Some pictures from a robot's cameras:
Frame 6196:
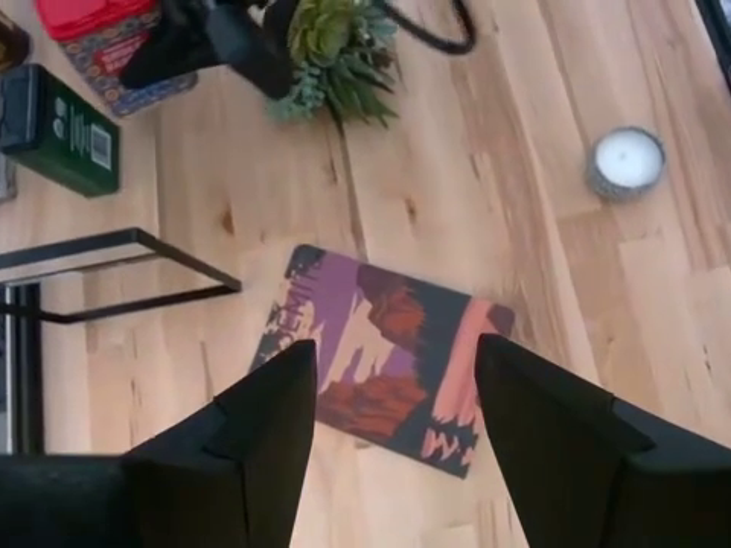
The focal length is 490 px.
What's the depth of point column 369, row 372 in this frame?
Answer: About 44.9 cm
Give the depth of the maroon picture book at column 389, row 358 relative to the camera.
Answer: About 45.0 cm
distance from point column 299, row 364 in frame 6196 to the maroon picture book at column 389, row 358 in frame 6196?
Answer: About 36.6 cm
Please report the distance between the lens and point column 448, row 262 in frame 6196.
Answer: About 47.0 cm
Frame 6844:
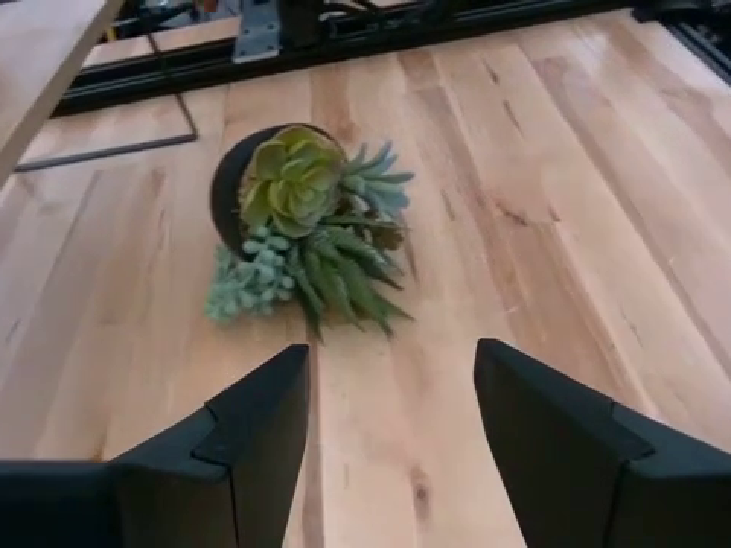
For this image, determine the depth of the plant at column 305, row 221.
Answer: About 29.9 cm
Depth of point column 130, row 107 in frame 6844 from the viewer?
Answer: About 55.8 cm
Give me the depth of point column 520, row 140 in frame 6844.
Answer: About 41.9 cm
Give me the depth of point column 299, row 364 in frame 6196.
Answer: About 9.0 cm
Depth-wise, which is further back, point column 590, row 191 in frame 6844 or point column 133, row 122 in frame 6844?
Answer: Point column 133, row 122 in frame 6844
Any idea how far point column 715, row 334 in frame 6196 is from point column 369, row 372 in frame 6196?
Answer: About 30.0 cm
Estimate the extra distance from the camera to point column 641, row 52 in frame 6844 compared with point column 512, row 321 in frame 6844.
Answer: About 17.4 cm
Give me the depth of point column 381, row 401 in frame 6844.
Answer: About 28.4 cm
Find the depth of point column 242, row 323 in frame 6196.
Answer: About 48.3 cm
